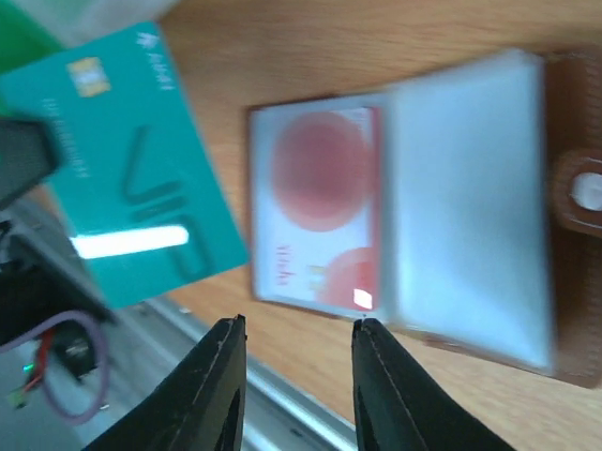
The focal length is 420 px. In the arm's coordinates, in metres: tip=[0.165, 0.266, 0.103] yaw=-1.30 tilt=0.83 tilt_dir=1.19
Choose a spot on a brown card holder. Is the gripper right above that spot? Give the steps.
Brown card holder: at (573, 70)
Spot straight below the gripper: (432, 288)
Error right in the picture ~ 0.041 m
Error up in the picture ~ 0.074 m
Picture right, in the arm's axes = (cos(yaw), sin(yaw)) = (cos(-1.30), sin(-1.30)) = (0.267, -0.964)
Picture up, in the arm's axes = (-sin(yaw), cos(yaw)) = (0.964, 0.267)
Move = error right * picture right + error up * picture up = 0.041 * (0.267, -0.964) + 0.074 * (0.964, 0.267) = (0.082, -0.020) m
New position = tip + move = (0.165, 0.266) + (0.082, -0.020) = (0.247, 0.246) m
Distance to move = sqrt(0.082**2 + (-0.020)**2) = 0.084 m
Lined up (within 0.02 m)? 0.084 >= 0.02, so no
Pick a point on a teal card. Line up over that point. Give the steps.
Teal card: at (135, 188)
Spot straight below the gripper: (432, 288)
Error right in the picture ~ -0.064 m
Error up in the picture ~ 0.035 m
Picture right, in the arm's axes = (cos(yaw), sin(yaw)) = (cos(-1.30), sin(-1.30)) = (0.267, -0.964)
Picture up, in the arm's axes = (-sin(yaw), cos(yaw)) = (0.964, 0.267)
Move = error right * picture right + error up * picture up = -0.064 * (0.267, -0.964) + 0.035 * (0.964, 0.267) = (0.017, 0.071) m
New position = tip + move = (0.165, 0.266) + (0.017, 0.071) = (0.182, 0.337) m
Distance to move = sqrt(0.017**2 + 0.071**2) = 0.073 m
Lined up to begin with (within 0.02 m)? 0.073 >= 0.02, so no
